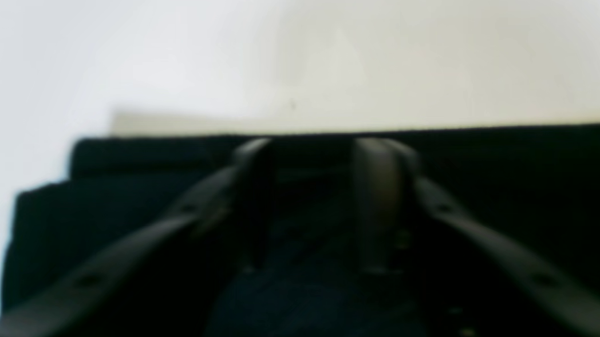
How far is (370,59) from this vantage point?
0.548 ft

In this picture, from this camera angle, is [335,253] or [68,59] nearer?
[335,253]

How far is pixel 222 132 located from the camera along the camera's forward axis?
0.17m

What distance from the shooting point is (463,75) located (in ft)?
0.52

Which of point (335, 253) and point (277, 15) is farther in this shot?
point (277, 15)

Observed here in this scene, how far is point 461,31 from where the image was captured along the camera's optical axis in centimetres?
16.5

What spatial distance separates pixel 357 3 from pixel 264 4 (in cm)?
5.3

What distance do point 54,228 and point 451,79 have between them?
0.664 ft

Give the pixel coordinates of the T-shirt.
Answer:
[522, 198]

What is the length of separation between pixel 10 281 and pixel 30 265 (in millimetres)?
18

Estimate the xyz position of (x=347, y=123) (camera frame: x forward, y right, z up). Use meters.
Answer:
(0.160, 0.025, 0.023)

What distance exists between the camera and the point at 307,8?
178mm

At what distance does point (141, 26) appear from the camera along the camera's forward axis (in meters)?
0.19

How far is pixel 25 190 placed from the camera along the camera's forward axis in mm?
168

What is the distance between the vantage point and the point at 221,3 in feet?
0.61

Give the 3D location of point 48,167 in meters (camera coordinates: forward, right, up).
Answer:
(0.174, -0.133, 0.000)

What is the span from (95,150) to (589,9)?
26.8 cm
